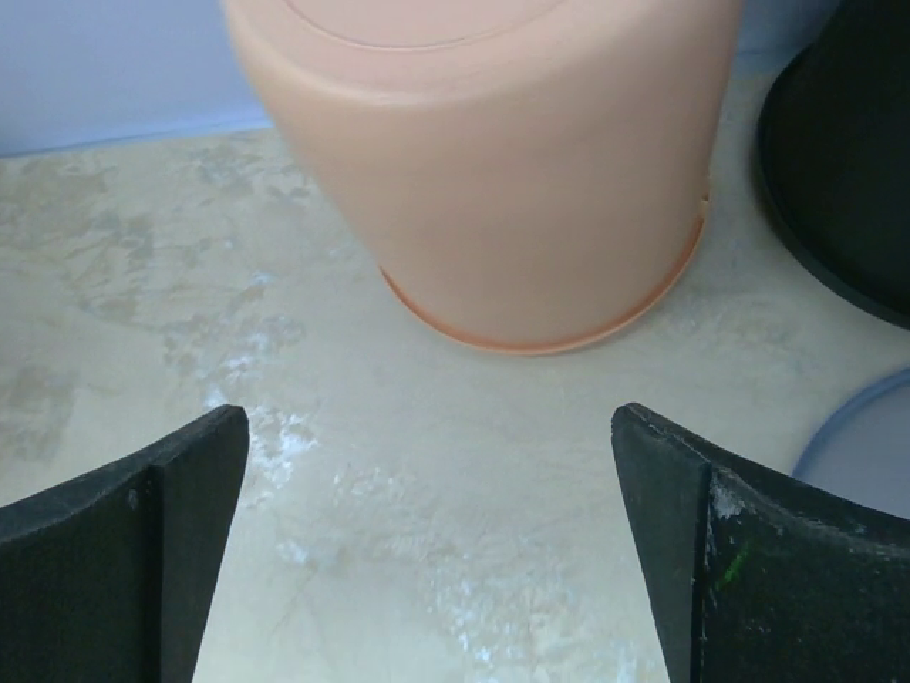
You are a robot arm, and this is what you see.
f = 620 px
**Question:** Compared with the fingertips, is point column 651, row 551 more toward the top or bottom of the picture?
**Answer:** bottom

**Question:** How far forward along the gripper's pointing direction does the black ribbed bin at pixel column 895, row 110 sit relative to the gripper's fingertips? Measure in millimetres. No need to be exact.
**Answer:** 181 millimetres

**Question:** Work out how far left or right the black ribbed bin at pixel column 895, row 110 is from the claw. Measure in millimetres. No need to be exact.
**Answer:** right: 216 millimetres

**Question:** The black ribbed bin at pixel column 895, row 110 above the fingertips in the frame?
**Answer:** yes

